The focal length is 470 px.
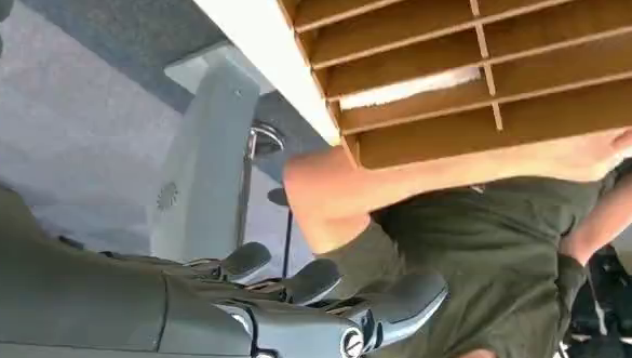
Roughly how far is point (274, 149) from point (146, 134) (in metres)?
0.581

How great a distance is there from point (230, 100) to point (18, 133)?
1157 millimetres

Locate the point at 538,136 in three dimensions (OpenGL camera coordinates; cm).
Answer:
(13.7, 2.6, -29.1)

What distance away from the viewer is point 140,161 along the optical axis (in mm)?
2302

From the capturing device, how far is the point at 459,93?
0.295m

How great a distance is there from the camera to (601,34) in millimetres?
246

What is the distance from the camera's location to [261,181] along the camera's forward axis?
2.537 metres

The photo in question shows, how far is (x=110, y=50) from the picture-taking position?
1552 millimetres

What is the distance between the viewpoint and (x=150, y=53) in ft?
5.150

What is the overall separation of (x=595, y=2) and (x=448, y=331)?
579 millimetres

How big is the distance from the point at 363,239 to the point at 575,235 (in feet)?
1.587

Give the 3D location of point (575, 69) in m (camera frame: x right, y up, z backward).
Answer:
(0.147, 0.062, -0.268)

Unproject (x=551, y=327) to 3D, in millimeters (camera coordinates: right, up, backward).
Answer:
(406, -256, -815)

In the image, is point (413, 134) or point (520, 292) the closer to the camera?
point (413, 134)

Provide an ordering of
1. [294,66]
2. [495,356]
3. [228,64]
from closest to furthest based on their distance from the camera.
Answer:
[294,66] → [495,356] → [228,64]

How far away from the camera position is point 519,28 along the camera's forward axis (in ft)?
0.875

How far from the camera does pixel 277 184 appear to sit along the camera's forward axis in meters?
2.573

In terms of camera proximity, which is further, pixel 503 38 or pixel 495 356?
pixel 495 356

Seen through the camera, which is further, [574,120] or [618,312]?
[618,312]

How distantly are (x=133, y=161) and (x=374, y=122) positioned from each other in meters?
2.204

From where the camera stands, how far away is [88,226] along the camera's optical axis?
3.221m

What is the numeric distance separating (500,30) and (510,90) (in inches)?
1.39

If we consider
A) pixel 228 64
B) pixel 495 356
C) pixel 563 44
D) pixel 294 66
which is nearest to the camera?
pixel 563 44
